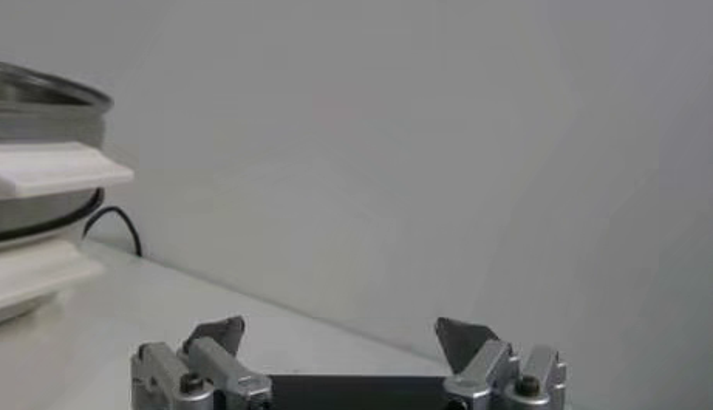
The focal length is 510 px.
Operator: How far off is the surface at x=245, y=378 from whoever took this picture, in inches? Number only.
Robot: 5.8
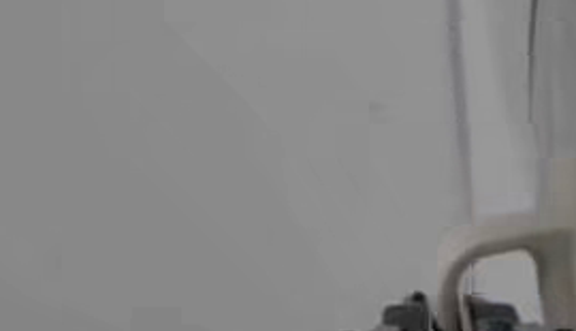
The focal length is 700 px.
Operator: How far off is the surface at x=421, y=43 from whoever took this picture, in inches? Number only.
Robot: 21.1
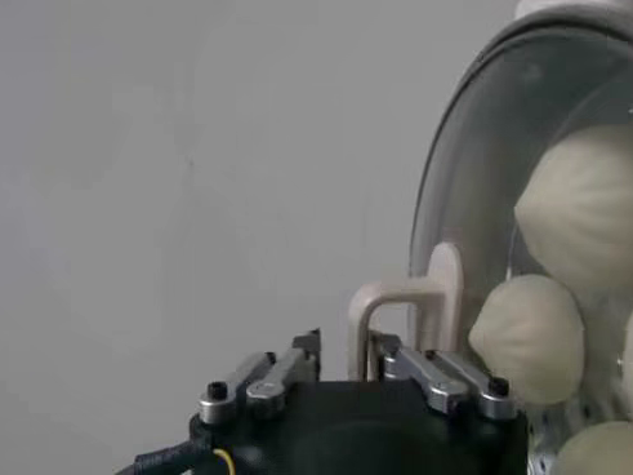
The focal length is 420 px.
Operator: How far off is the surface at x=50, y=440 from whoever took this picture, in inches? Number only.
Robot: 21.8
